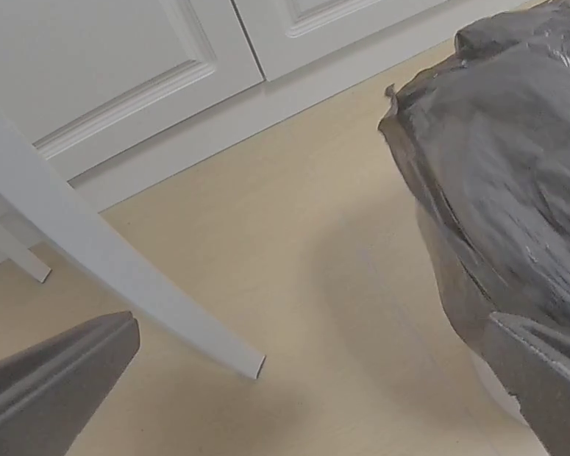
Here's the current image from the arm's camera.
**Question:** how far away is the point at column 390, row 223 from the camera in this shot
A rough figure will do.
**Answer:** 417 millimeters

**Question:** how far away is the point at column 383, row 235 from the camera in this shot
A rough figure will do.
**Answer:** 413 millimeters

**Question:** From this vantage point, how far off is the point at column 74, row 31? A rough figure will do.
**Answer:** 358 millimeters

**Question:** From this vantage point, how far off is the point at column 104, row 98? A rough figure will do.
**Answer:** 434 millimeters

**Question:** What's the range from the camera to the point at column 353, row 219? A rough figure will do.
**Answer:** 435 millimeters

**Question:** How far off is the point at column 339, row 182 from whoever took this picture? A rough figure will do.
**Answer:** 470 millimeters

